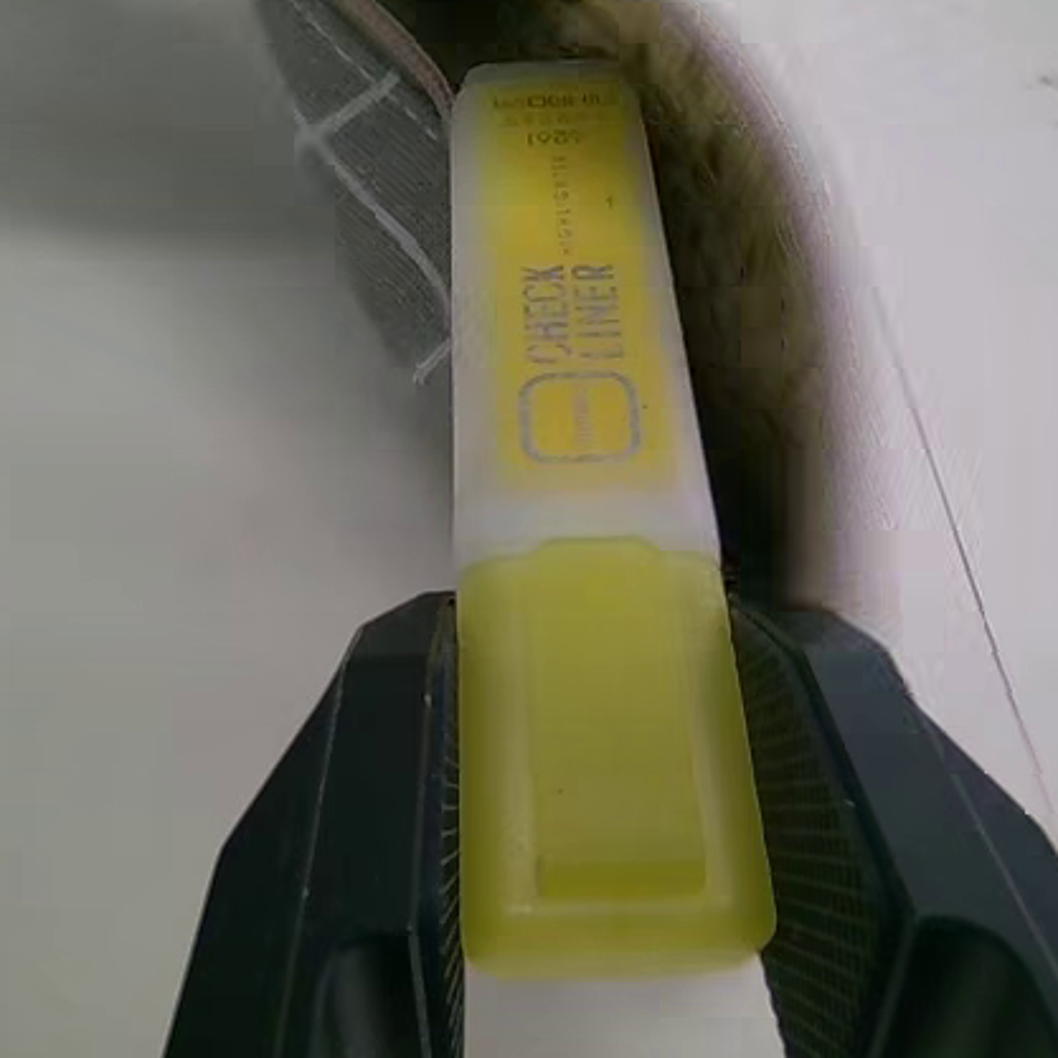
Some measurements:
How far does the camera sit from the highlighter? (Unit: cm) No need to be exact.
approximately 9 cm
